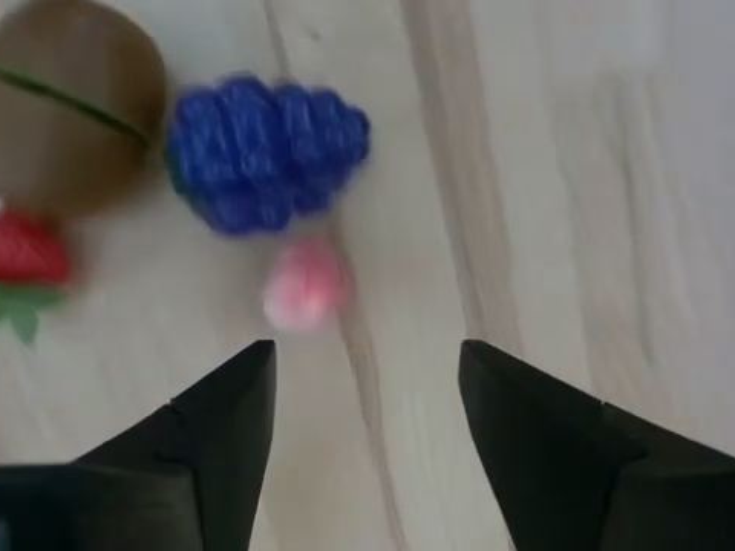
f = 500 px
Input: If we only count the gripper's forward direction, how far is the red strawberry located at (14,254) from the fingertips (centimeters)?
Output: 4.8 cm
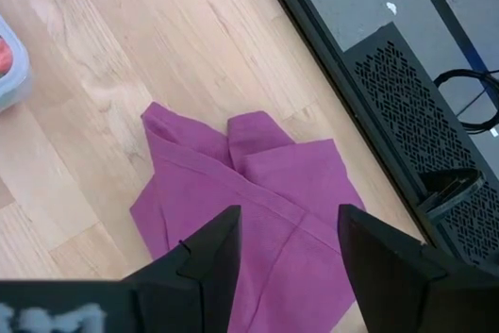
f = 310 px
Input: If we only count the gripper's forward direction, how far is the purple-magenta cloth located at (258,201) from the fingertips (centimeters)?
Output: 12.9 cm
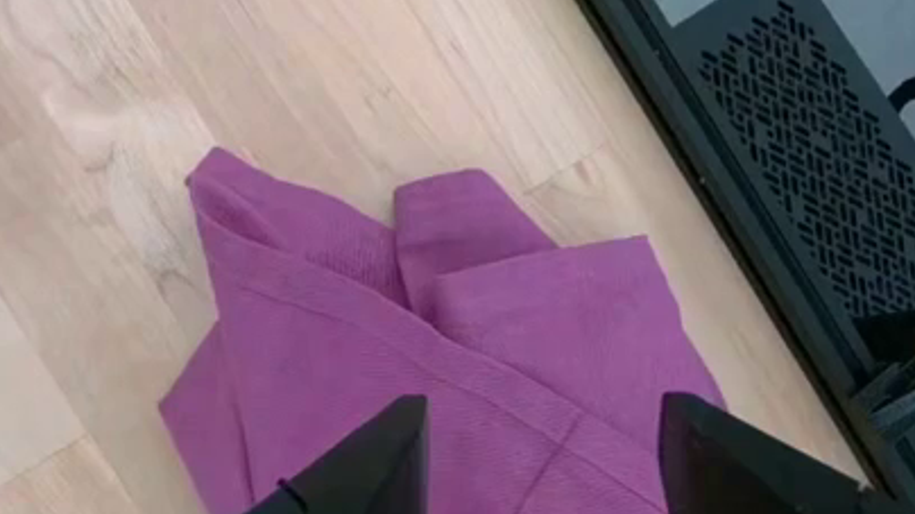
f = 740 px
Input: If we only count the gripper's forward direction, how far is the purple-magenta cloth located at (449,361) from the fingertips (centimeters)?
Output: 13.0 cm
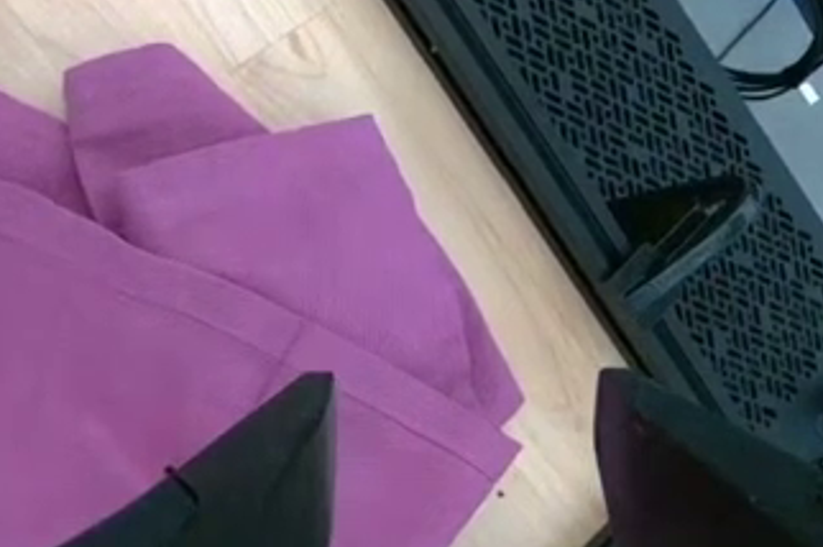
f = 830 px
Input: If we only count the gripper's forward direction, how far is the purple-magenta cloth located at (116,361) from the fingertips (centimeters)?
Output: 11.8 cm
